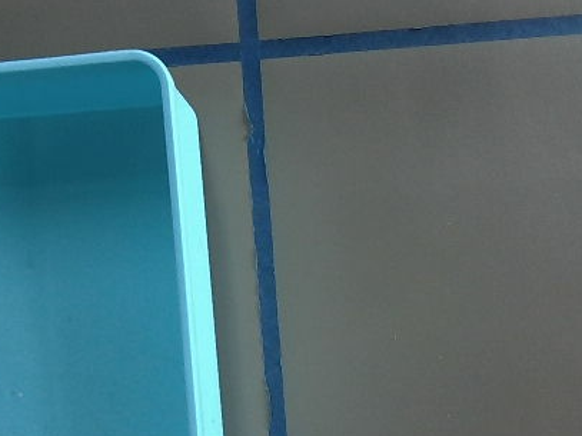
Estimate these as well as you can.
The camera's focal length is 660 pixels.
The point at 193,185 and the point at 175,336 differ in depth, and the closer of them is the point at 193,185.
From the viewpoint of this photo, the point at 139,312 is 364 mm away.
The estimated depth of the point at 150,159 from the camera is 357 mm.
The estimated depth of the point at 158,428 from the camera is 368 mm.
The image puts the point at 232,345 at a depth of 366 mm.
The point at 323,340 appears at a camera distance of 363 mm.
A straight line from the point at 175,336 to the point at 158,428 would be 52 mm long.
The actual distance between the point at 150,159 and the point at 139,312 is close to 84 mm.
